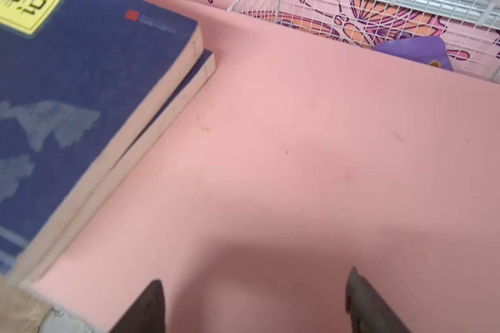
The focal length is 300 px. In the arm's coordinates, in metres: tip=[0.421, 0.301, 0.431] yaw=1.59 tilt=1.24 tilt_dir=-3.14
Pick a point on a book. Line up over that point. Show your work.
Book: at (15, 70)
Spot straight below the gripper: (250, 308)
Offset right in the picture ≈ -0.114 m
Offset up in the picture ≈ 0.089 m
Picture right, in the arm's axes = (cos(yaw), sin(yaw)) = (cos(1.59), sin(1.59)) = (-0.019, 1.000)
Picture up, in the arm's axes = (-sin(yaw), cos(yaw)) = (-1.000, -0.019)
Move = offset right × picture right + offset up × picture up = -0.114 × (-0.019, 1.000) + 0.089 × (-1.000, -0.019) = (-0.087, -0.116) m
Goal = tip + move = (0.421, 0.301) + (-0.087, -0.116) = (0.334, 0.185) m
Distance to move = √((-0.087)² + (-0.116)²) = 0.145 m
Already lined up (within 0.02 m)? 0.145 ≥ 0.02, so no
